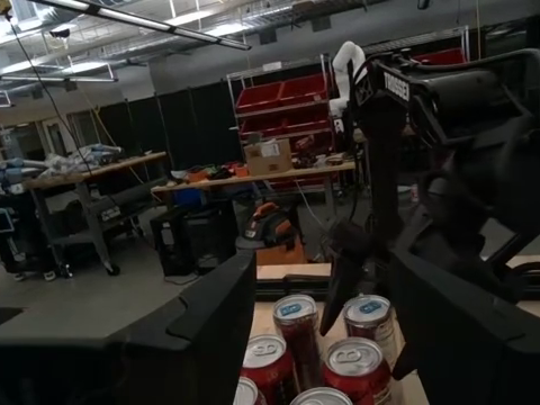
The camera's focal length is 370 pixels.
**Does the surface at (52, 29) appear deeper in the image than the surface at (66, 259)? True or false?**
true

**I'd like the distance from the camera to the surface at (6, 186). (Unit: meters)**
3.7 meters

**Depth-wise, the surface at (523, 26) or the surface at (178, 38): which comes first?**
the surface at (523, 26)

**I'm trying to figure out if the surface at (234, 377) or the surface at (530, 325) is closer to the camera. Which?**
the surface at (530, 325)

